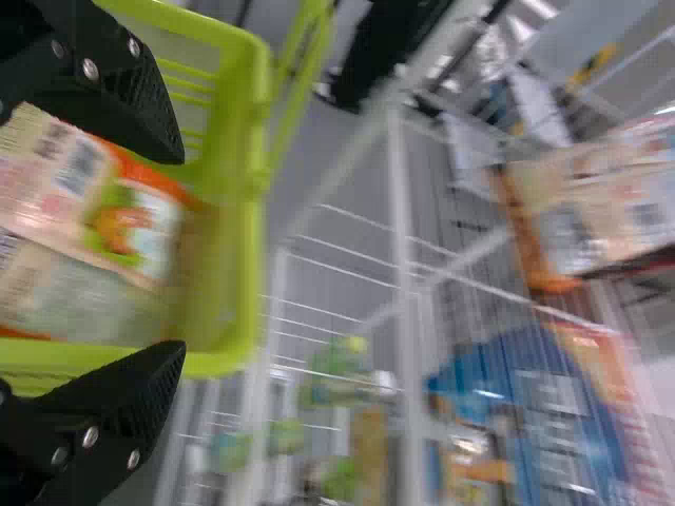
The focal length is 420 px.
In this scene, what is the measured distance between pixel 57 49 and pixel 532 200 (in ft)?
1.24

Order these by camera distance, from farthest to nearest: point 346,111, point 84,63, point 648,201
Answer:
point 346,111 → point 648,201 → point 84,63

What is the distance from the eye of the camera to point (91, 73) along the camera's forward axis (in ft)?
0.31

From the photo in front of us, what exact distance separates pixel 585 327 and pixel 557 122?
1790mm

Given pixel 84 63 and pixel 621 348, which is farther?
pixel 621 348

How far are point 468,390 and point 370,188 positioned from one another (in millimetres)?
1584

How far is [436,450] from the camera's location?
1.388ft

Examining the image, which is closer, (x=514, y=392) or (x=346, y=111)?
(x=514, y=392)

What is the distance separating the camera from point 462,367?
1.487 feet

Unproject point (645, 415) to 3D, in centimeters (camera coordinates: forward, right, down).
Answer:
(37.7, 27.8, 15.2)

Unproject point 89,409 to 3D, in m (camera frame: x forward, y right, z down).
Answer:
(0.111, -0.068, 0.043)

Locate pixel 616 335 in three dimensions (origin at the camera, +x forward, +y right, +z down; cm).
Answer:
(40.5, 27.0, 8.4)

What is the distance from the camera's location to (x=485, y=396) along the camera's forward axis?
418 millimetres

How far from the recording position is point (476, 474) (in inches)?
15.35

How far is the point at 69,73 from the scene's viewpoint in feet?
0.30

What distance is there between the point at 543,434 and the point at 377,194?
1637mm

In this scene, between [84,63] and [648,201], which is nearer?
[84,63]

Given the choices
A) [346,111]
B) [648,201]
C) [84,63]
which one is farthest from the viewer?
[346,111]

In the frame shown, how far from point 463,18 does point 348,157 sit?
0.18m

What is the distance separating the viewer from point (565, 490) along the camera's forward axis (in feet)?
1.14

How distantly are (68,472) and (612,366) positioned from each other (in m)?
0.44

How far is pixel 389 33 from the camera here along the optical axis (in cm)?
191.3

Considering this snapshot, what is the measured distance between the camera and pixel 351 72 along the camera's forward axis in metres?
2.05
